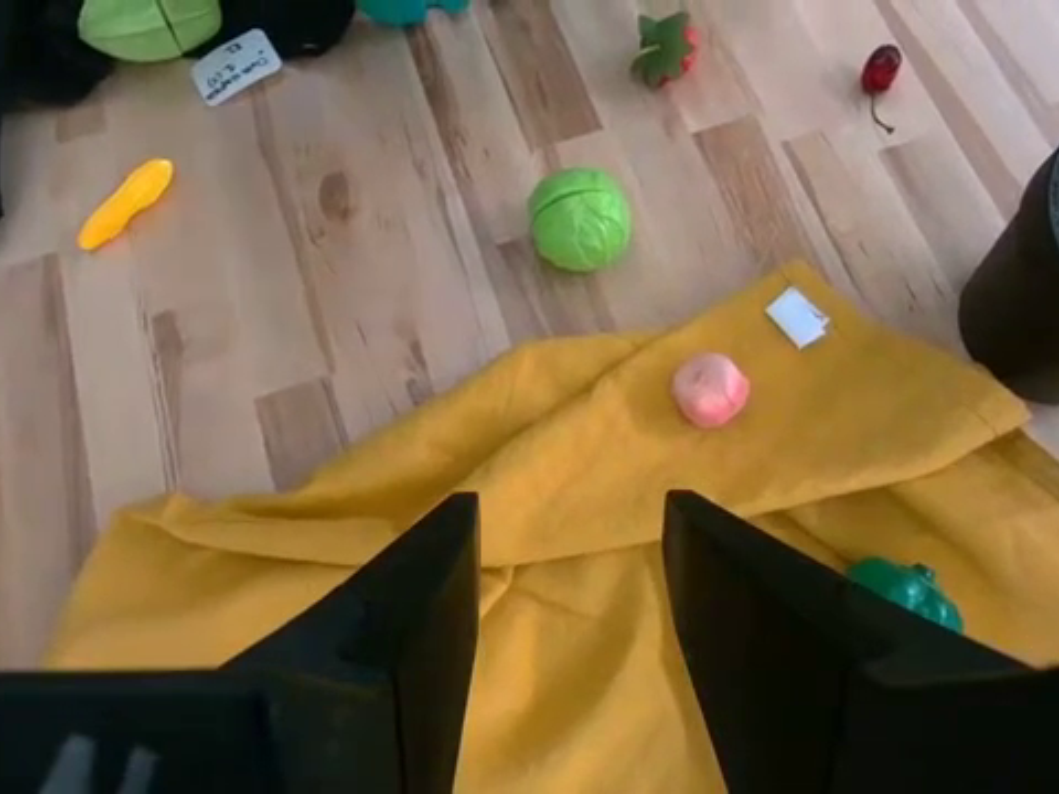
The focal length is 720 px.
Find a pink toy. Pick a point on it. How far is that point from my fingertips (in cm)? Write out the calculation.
Where the fingertips would meet: at (582, 521), depth ≈ 10.9 cm
Pink toy: at (711, 384), depth ≈ 31.3 cm
Forward = object depth - fingertip depth = 31.3 - 10.9 = 20.4 cm
Right of the fingertips ≈ 7.6 cm
Down from the fingertips ≈ -2.5 cm
Total distance = √(forward² + right² + down²) = √(20.4² + 7.6² + (-2.5)²) = 21.9 cm
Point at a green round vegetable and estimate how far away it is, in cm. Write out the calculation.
Position in the image: (579, 210)
Opposite edges: (579, 168), (579, 270)
Apparent size = 270 - 168 = 102 px
Physical size ≈ 4.8 cm
Depth = focal length × physical size / apparent size = 720 × 4.8 / 102 = 33.9 cm
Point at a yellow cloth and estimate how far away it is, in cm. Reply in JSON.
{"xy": [874, 459], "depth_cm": 30.6}
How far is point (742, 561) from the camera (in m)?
0.079
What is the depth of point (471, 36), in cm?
42.0
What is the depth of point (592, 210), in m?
0.340
